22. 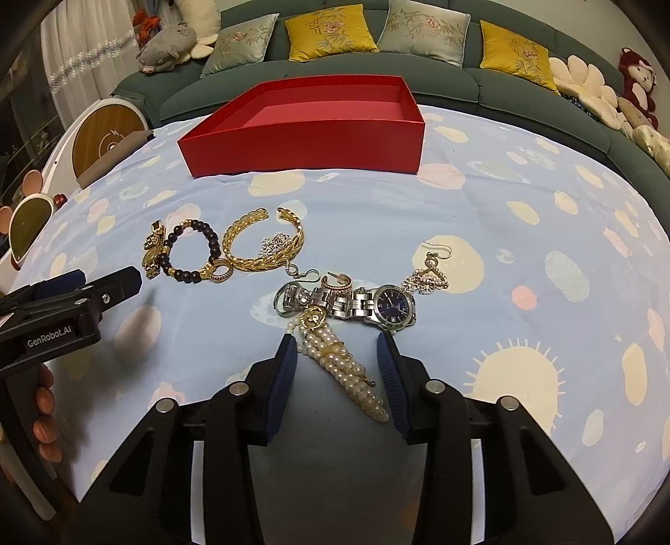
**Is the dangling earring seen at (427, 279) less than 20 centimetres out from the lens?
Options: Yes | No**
Yes

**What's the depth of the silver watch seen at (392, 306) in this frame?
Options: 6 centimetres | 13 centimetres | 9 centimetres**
13 centimetres

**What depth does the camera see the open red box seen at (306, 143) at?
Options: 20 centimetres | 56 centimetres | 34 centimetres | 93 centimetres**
20 centimetres

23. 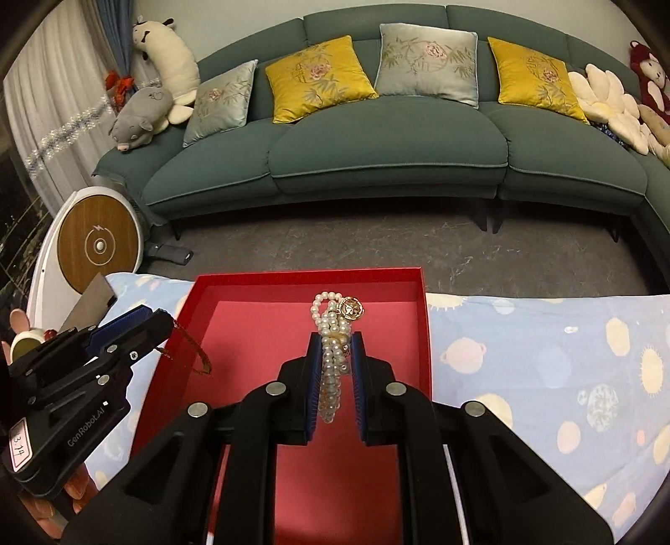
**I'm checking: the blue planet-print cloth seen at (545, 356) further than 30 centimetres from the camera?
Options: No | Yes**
No

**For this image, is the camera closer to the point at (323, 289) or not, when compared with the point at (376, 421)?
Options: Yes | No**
No

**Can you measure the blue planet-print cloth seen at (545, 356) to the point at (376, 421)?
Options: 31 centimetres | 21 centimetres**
21 centimetres

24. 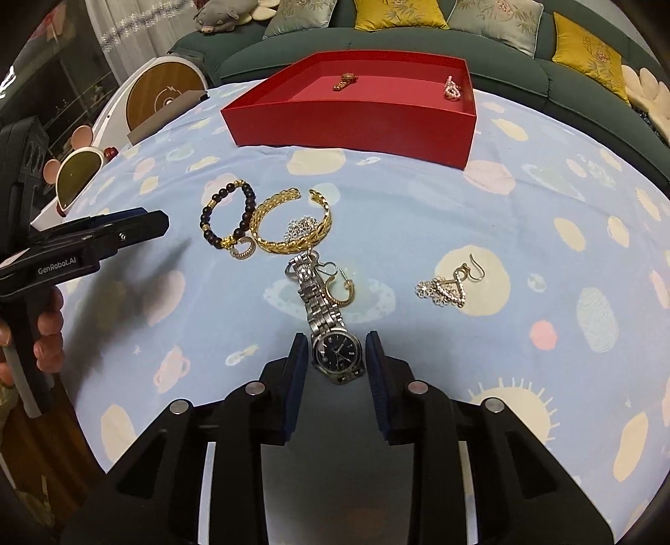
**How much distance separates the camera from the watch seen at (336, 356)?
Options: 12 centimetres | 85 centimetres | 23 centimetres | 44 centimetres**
12 centimetres

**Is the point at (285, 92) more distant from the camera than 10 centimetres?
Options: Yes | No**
Yes

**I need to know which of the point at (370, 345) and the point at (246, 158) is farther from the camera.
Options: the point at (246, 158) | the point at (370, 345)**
the point at (246, 158)

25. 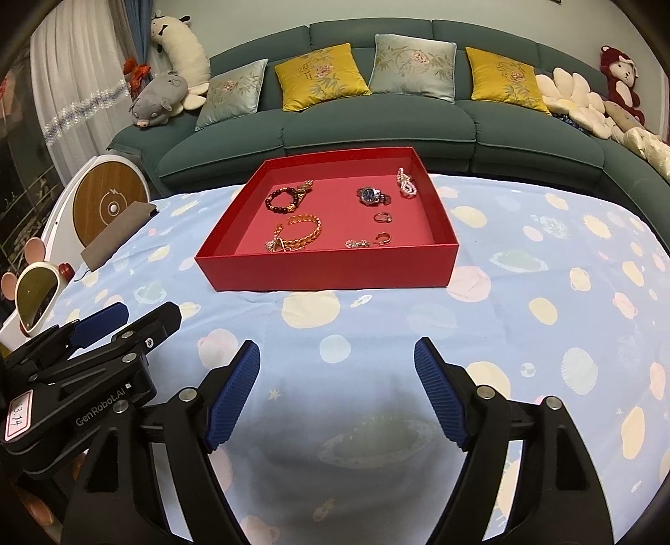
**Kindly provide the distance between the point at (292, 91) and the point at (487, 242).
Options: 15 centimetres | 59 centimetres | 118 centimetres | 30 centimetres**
118 centimetres

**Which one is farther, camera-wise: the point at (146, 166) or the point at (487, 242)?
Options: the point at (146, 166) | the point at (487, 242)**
the point at (146, 166)

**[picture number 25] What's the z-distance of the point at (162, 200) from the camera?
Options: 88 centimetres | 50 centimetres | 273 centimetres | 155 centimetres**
50 centimetres

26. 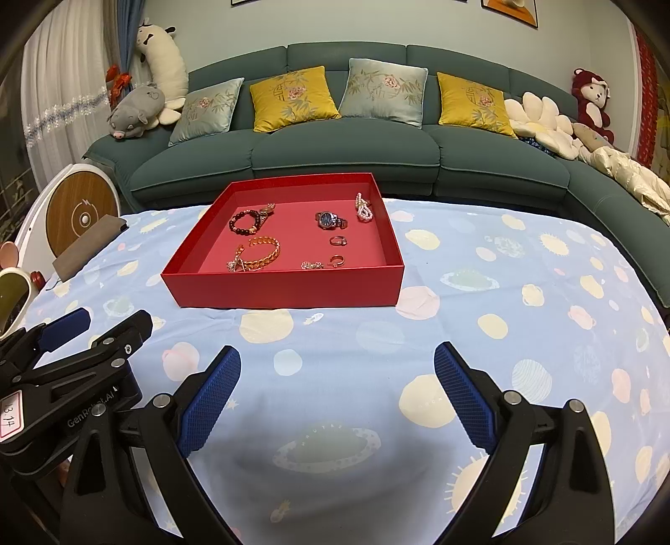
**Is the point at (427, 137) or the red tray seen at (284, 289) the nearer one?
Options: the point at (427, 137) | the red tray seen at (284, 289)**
the red tray seen at (284, 289)

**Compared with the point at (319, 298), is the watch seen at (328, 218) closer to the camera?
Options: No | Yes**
No

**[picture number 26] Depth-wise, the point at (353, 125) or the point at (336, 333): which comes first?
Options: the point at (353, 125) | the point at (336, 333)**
the point at (336, 333)

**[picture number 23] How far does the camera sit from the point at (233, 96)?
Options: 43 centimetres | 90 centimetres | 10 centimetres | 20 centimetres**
90 centimetres

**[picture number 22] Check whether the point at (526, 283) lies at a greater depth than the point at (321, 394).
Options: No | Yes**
Yes

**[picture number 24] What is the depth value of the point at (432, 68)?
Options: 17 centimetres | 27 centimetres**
27 centimetres

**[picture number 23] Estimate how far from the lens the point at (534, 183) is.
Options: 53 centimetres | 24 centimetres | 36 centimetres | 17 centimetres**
53 centimetres

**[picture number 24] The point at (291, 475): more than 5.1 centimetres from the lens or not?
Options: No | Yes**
Yes

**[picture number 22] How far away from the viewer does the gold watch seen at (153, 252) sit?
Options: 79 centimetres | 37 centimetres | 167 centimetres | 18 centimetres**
18 centimetres

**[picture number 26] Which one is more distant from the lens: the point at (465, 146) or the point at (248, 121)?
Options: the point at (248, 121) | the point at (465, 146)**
the point at (248, 121)

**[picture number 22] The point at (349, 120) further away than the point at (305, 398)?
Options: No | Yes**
Yes

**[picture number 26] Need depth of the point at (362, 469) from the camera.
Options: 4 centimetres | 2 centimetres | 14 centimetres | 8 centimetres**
14 centimetres

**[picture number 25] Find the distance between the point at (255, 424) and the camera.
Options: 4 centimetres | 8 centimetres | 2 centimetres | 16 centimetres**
16 centimetres

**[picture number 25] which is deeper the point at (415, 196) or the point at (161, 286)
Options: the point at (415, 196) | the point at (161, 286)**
the point at (415, 196)

